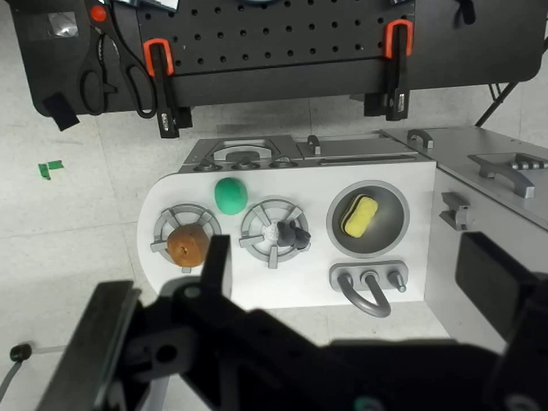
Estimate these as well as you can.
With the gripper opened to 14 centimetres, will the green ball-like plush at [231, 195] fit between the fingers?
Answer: Yep
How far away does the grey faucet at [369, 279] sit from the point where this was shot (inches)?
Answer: Approx. 33.0 inches
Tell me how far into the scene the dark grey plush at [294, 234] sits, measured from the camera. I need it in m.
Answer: Approx. 0.820 metres
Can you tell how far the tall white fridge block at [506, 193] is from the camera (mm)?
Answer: Approx. 632 millimetres
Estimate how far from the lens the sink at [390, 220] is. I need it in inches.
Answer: Approx. 33.1 inches
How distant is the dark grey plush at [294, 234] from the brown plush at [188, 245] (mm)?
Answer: Approx. 203 millimetres
